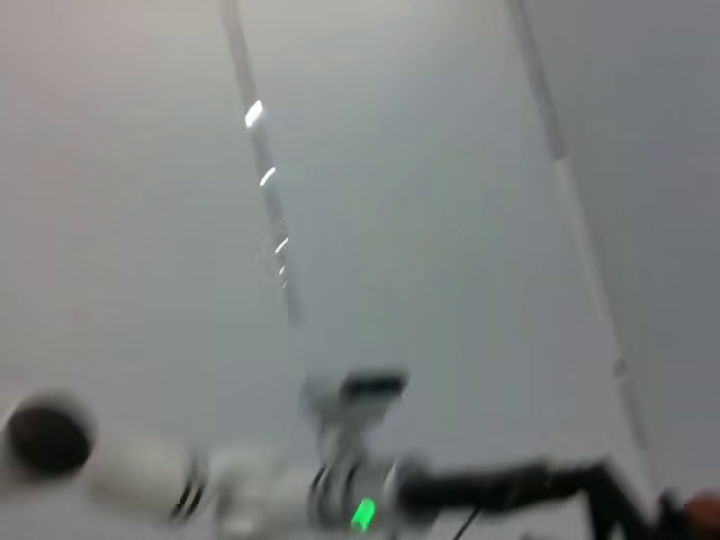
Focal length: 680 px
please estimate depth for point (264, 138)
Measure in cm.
85.1 cm
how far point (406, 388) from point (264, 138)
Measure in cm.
35.6 cm
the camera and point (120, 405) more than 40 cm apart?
yep
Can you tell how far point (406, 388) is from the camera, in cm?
83.1 cm
